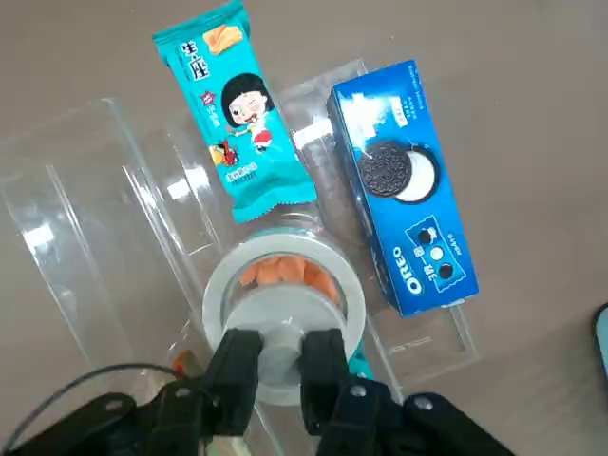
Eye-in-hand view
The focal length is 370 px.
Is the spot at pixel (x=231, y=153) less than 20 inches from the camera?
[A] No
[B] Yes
B
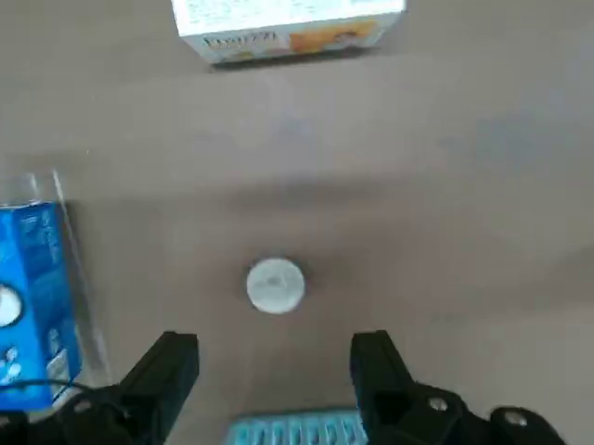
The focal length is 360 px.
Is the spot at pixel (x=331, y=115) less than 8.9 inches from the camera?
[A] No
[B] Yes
A
